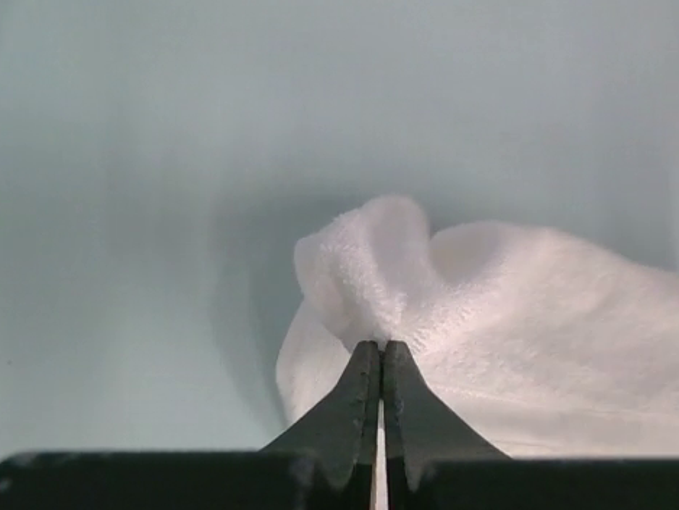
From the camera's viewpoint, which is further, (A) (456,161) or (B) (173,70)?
(A) (456,161)

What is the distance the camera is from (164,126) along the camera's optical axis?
0.255 meters

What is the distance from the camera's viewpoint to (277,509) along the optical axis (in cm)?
3.2

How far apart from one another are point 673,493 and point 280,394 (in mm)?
239

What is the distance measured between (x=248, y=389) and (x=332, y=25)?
18.3 cm

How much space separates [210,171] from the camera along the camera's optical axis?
0.260 meters

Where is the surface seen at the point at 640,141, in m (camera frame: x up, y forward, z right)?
(0.077, 0.366, 0.202)

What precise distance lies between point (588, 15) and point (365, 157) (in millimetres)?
197

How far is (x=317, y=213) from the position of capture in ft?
0.907

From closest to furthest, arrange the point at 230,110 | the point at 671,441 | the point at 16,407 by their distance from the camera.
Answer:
the point at 16,407 → the point at 230,110 → the point at 671,441

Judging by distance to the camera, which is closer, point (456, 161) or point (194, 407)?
point (194, 407)

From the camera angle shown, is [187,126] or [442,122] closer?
[187,126]

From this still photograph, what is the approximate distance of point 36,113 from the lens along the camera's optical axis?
0.780 feet

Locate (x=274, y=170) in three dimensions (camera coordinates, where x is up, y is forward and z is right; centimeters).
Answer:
(4.0, 27.1, -3.0)

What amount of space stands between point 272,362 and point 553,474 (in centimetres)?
23.7

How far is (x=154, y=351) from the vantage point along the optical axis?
9.61 inches

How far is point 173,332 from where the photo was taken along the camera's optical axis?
0.811 feet

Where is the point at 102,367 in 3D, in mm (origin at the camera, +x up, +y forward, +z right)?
(-46, 236, -96)

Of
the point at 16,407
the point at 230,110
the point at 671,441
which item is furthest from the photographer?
the point at 671,441

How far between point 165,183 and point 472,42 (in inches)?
7.47

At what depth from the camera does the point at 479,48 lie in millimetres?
325

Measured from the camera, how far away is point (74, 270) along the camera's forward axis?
0.775ft

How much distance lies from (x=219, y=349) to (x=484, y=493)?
23.2cm
